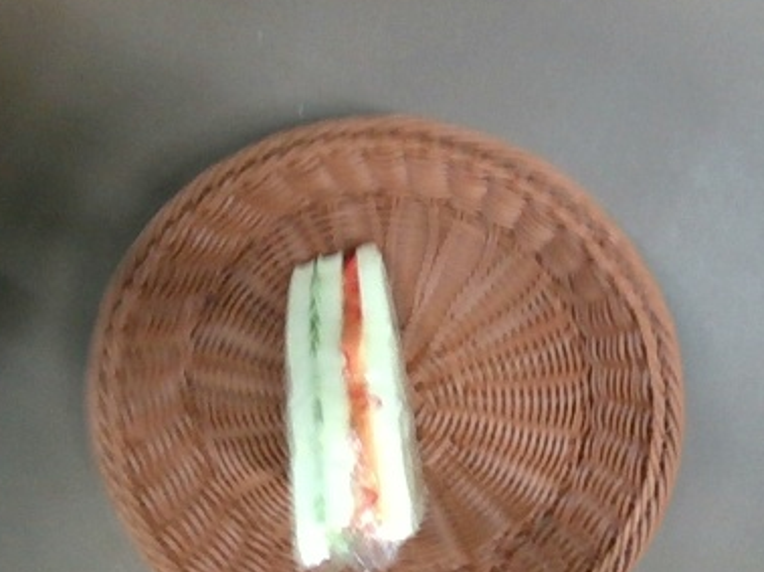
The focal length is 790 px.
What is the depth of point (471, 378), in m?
0.42
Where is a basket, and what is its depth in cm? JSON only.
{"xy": [566, 413], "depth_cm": 42.6}
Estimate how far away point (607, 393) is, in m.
0.41
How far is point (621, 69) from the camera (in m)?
0.41
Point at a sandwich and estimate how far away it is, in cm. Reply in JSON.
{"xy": [350, 413], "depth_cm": 34.5}
